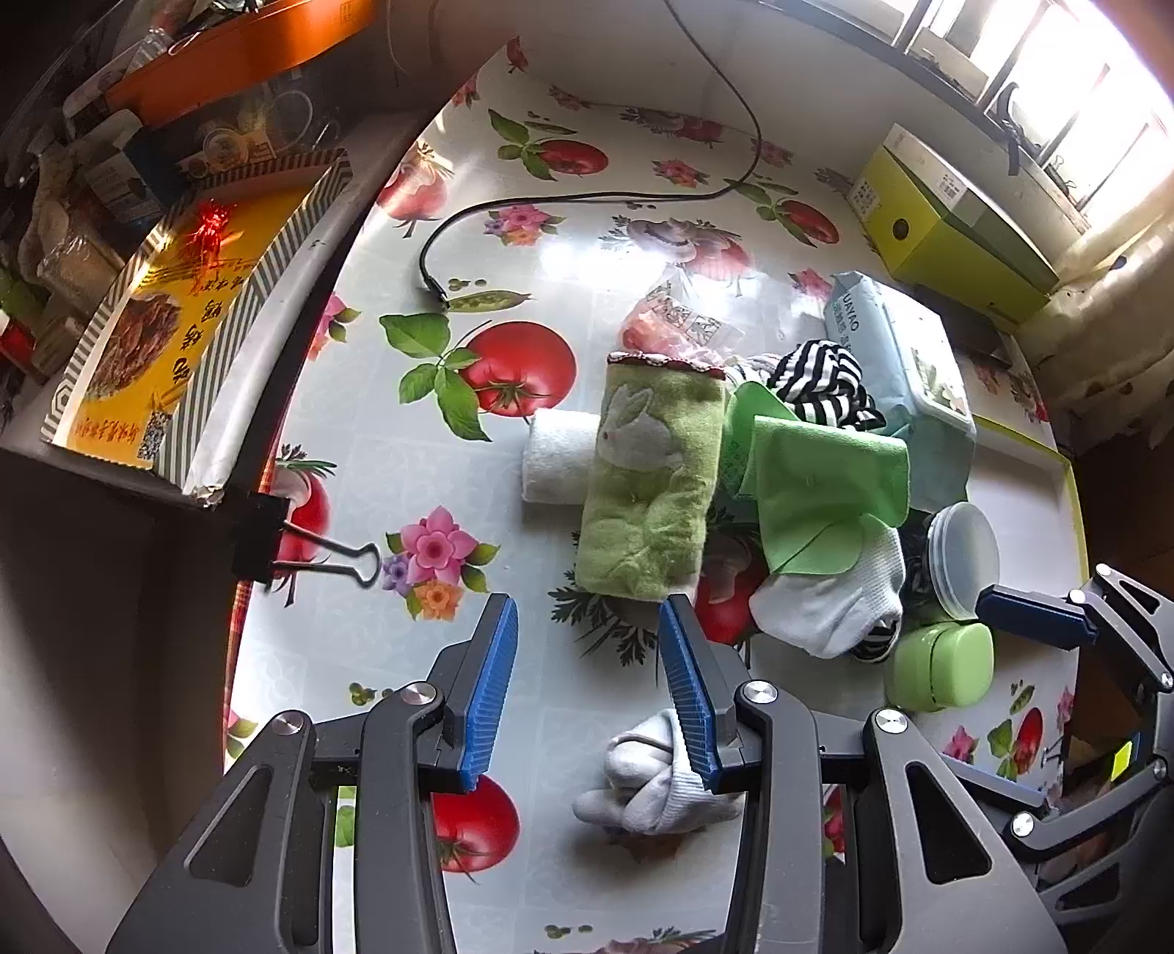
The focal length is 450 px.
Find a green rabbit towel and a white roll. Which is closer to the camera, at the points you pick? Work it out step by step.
Green rabbit towel: at (658, 442), depth ≈ 19.2 cm
White roll: at (560, 448), depth ≈ 22.2 cm
Compare the depths: 19.2 < 22.2
Answer: green rabbit towel
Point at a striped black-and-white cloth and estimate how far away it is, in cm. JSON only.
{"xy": [817, 379], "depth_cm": 21.0}
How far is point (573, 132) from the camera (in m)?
0.353
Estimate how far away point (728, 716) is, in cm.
7.3
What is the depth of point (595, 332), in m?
0.272
